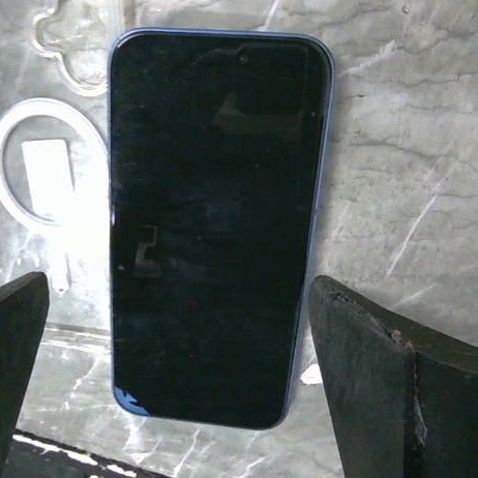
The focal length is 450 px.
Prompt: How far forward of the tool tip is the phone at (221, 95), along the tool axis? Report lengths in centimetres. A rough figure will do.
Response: About 4 cm, forward only.

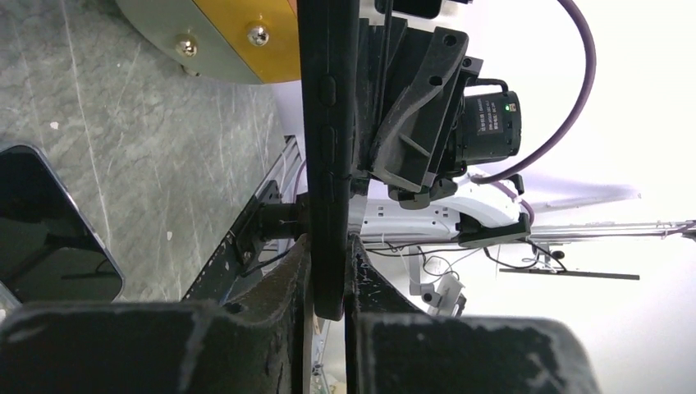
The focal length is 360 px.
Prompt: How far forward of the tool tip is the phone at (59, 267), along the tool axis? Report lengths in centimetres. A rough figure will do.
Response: About 4 cm, forward only.

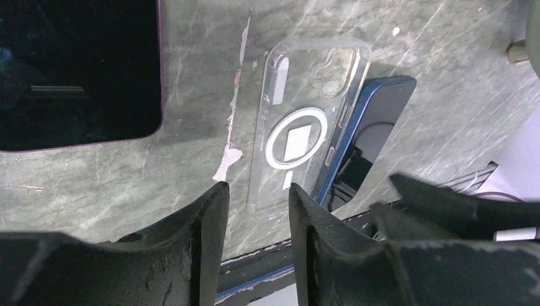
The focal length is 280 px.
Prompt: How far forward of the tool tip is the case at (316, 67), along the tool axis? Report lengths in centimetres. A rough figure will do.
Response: About 8 cm, forward only.

